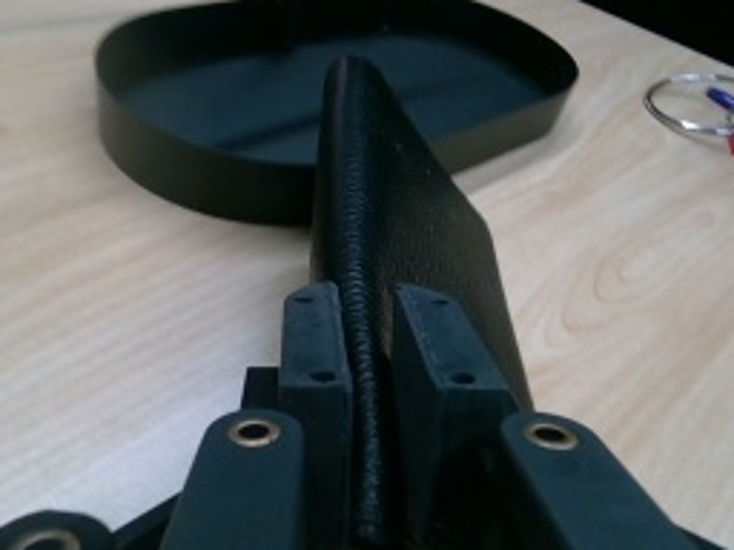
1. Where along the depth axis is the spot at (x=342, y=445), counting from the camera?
roughly 7.9 cm
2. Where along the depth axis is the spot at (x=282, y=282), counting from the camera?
roughly 23.2 cm
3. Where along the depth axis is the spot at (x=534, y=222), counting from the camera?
roughly 30.7 cm
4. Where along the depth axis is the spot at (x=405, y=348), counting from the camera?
roughly 9.4 cm
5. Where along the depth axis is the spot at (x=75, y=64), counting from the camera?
roughly 31.7 cm
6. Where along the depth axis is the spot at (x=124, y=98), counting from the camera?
roughly 29.9 cm
